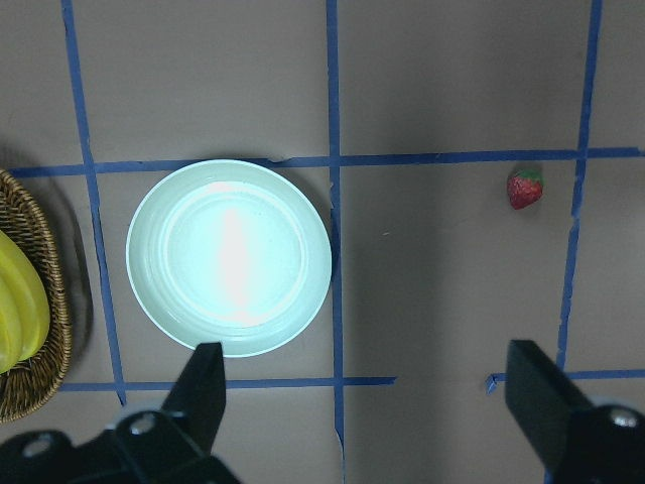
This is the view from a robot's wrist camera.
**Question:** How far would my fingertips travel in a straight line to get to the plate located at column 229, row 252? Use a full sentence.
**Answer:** The gap from the gripper tips to the plate is around 33.0 centimetres.

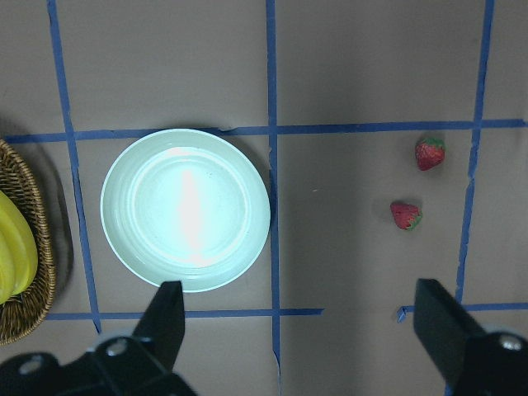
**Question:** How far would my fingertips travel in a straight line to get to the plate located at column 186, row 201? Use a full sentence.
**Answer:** The gap from the gripper tips to the plate is around 32.5 centimetres.

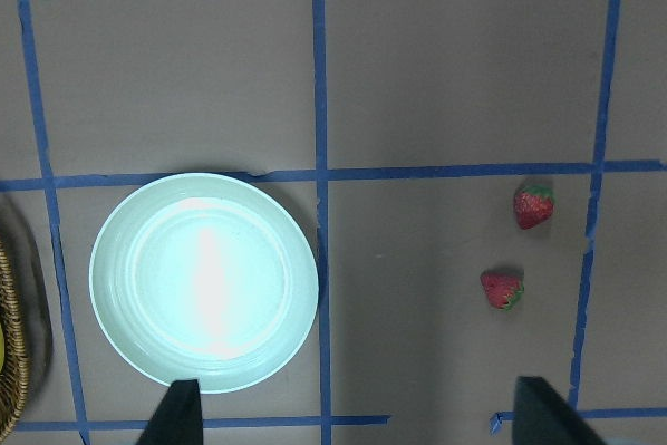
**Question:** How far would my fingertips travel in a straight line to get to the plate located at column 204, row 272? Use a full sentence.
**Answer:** The gap from the gripper tips to the plate is around 32.7 centimetres.

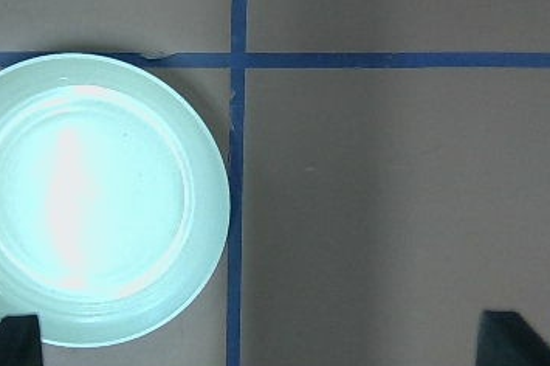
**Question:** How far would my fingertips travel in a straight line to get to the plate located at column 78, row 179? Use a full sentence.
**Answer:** The gap from the gripper tips to the plate is around 34.0 centimetres.

